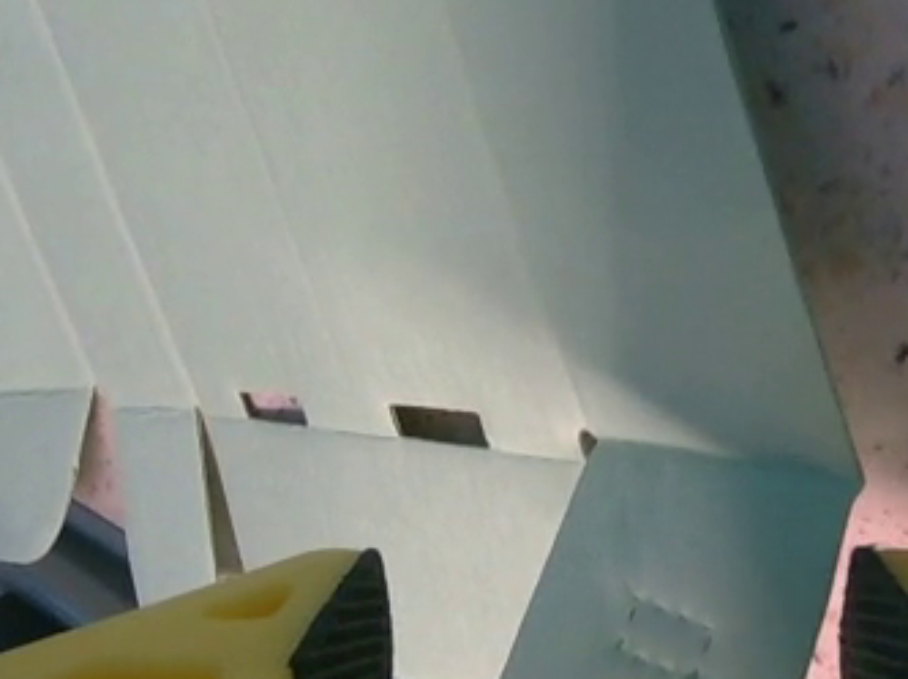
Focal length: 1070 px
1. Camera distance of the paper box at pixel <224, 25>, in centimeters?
14.8 cm.
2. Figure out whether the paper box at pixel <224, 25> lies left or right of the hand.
Left.
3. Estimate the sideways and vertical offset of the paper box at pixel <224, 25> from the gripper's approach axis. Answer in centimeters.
Left: 5.4 cm, up: 2.9 cm.
